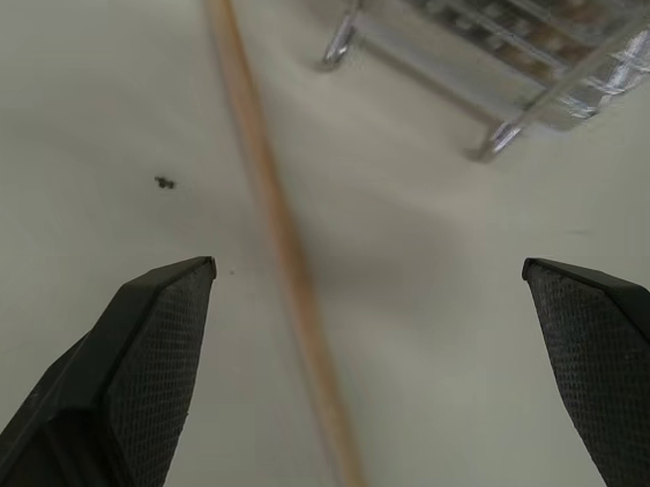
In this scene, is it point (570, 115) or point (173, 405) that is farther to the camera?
point (570, 115)

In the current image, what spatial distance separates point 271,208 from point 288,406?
0.054 meters

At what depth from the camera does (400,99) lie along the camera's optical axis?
14.0 cm

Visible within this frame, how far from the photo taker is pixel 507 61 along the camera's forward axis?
0.375 ft

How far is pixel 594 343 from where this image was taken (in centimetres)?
7.7

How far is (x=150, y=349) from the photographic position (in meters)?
0.069

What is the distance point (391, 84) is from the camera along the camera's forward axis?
0.141 m

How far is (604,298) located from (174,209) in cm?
10.5

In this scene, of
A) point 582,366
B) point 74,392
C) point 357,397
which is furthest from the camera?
point 357,397

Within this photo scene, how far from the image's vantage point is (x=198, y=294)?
0.301 ft

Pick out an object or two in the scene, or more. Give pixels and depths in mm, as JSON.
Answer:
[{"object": "loose chopstick", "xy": [278, 231], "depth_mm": 130}]

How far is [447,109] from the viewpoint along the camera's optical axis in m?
0.141

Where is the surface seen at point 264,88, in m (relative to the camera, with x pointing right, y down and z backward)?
(-0.018, -0.047, -0.136)

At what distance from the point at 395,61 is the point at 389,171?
0.121 feet

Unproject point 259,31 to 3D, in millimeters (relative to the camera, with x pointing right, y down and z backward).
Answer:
(-20, -65, -140)

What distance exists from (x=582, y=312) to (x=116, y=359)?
3.02 inches

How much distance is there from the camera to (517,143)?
5.44 inches

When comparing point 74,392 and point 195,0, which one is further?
point 195,0
